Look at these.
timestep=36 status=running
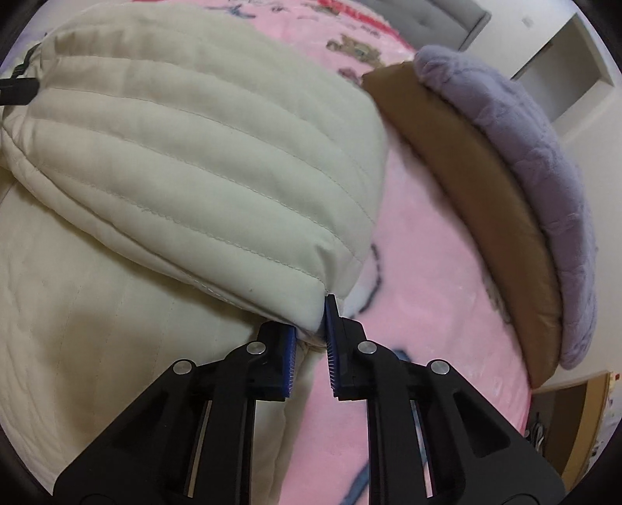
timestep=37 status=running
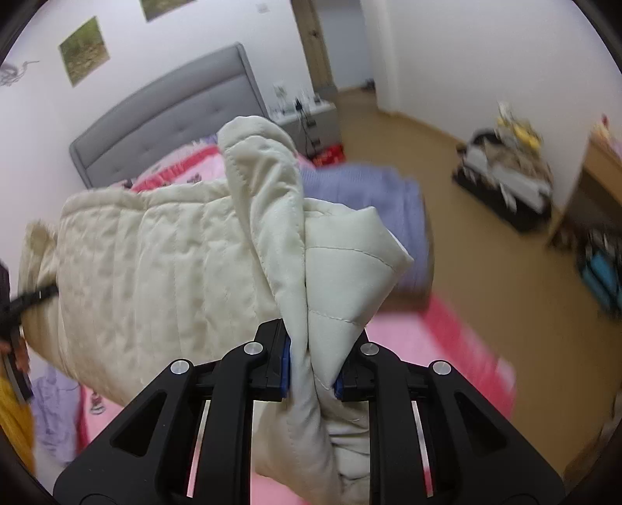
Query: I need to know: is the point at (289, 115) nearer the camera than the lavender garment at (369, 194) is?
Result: No
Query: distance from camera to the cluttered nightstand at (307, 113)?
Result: 1526 millimeters
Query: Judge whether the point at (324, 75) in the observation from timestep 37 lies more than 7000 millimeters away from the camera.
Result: No
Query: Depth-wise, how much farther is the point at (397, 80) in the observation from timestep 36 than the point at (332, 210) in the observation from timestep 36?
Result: 131 millimeters
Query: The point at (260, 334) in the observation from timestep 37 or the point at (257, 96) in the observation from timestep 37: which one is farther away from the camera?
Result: The point at (257, 96) in the observation from timestep 37
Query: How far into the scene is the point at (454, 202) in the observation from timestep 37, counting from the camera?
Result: 1272 millimeters
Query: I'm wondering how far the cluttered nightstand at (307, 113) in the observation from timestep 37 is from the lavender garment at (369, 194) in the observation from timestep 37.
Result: 1382 millimeters
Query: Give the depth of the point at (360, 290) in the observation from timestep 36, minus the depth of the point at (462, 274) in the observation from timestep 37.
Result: -814 millimeters
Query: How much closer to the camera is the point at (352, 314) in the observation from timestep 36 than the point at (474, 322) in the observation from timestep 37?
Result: 668 millimeters
